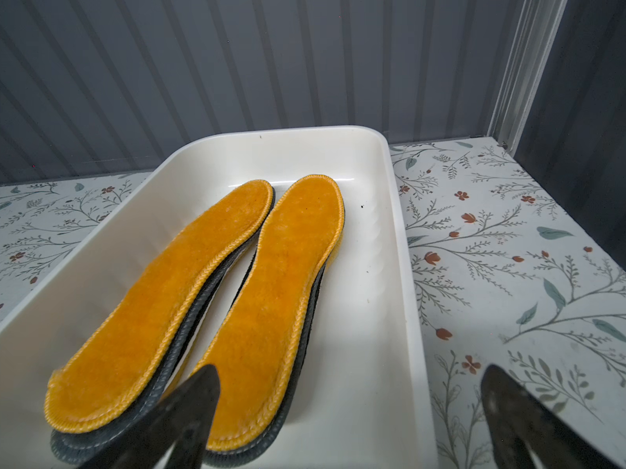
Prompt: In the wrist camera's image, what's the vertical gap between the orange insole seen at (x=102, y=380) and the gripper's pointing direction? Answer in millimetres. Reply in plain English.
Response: Just 63 mm down.

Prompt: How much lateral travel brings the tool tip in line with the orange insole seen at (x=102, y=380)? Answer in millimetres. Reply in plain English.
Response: Should be 156 mm left.

